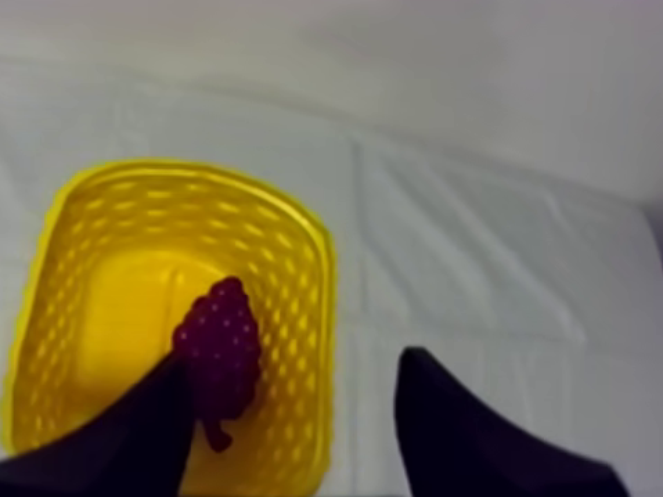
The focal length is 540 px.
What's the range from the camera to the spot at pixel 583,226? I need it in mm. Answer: Approx. 591 mm.
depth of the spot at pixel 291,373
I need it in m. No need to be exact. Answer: Approx. 0.34 m.
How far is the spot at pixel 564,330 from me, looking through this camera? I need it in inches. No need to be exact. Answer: Approx. 20 in.
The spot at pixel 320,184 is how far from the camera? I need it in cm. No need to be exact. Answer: Approx. 48 cm.
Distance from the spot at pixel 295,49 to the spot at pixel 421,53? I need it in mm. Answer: Approx. 112 mm.
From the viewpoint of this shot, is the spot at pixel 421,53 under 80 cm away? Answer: Yes.
